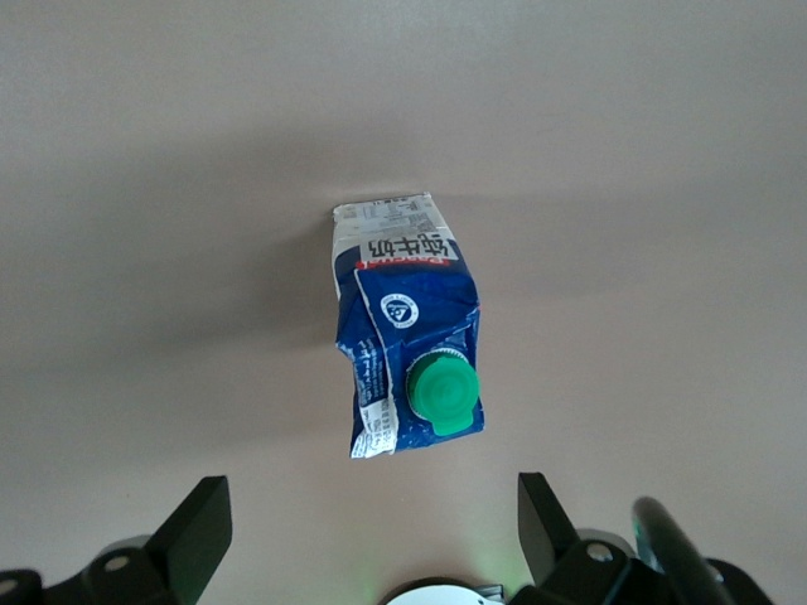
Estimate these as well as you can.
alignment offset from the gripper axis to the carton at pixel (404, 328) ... Right: 10 millimetres; up: 43 millimetres.
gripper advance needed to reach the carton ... 57 millimetres.
